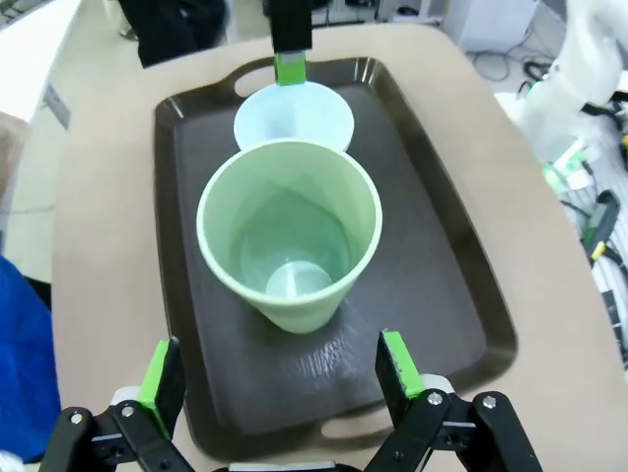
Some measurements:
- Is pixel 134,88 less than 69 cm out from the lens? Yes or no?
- Yes.
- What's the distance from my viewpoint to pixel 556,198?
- 36.7 cm.
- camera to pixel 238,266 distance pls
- 22.1 cm.
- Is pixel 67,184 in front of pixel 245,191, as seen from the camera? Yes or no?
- No.
